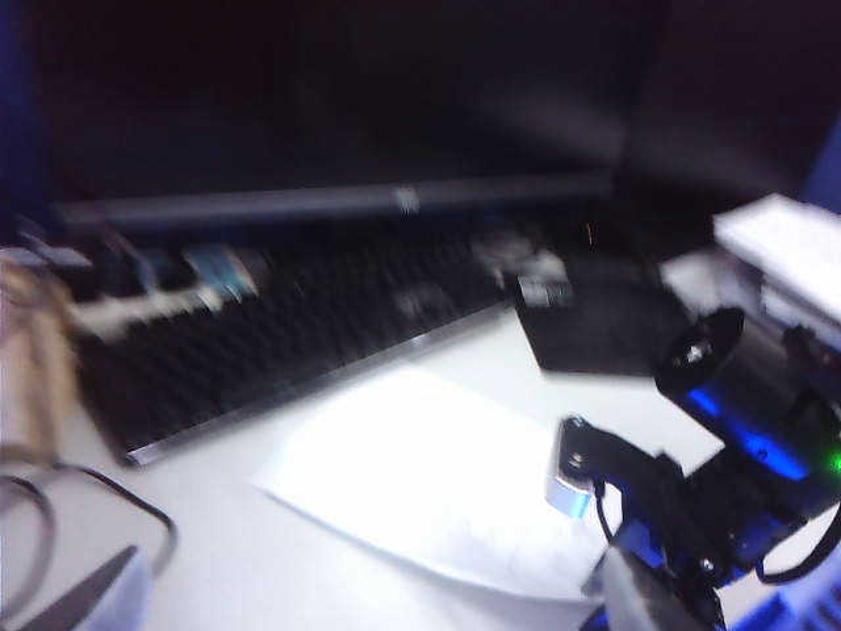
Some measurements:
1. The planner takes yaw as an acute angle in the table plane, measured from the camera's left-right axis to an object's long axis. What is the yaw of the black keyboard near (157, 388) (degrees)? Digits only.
40
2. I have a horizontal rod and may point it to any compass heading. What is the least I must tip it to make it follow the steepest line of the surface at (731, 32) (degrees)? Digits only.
87
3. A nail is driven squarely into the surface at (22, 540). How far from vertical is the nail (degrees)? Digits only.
0
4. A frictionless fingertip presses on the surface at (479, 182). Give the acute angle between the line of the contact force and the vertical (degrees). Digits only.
86
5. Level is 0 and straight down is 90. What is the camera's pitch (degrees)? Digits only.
35
